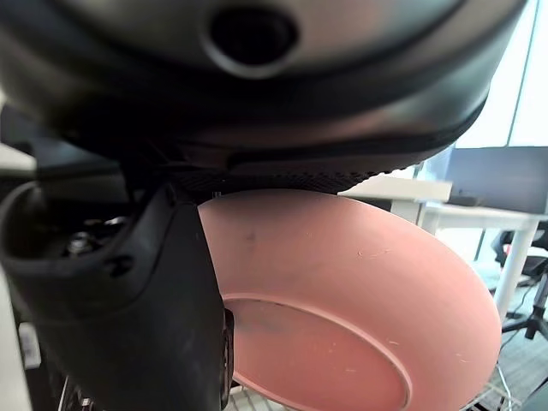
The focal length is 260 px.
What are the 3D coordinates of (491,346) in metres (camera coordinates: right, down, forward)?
(0.091, 0.055, 0.107)

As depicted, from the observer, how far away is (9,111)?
0.05 metres

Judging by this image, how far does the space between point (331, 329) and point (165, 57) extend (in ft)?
0.37

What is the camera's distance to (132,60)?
0.05 m

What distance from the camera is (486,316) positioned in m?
0.11

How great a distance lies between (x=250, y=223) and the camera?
104 millimetres

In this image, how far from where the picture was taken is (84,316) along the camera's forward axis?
48 millimetres

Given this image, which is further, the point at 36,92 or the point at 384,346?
the point at 384,346

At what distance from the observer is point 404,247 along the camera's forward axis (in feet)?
0.33

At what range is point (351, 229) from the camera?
0.10 meters

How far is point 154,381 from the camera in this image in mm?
61

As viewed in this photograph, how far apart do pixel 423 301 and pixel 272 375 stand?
12.3 centimetres

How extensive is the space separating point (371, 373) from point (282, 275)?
8.8cm

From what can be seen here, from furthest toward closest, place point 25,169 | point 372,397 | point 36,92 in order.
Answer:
point 25,169, point 372,397, point 36,92

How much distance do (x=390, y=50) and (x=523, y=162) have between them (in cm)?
124.9

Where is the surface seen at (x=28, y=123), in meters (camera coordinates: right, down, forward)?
(-0.048, -0.018, 0.050)

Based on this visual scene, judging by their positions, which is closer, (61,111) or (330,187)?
(61,111)

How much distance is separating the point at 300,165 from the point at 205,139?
0.03 meters

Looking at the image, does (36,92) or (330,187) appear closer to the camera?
(36,92)

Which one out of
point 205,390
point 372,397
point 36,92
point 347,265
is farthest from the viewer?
point 372,397

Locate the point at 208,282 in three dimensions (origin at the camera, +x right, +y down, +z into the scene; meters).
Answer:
(-0.018, 0.019, 0.072)

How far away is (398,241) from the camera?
102mm

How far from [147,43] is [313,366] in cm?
17.4
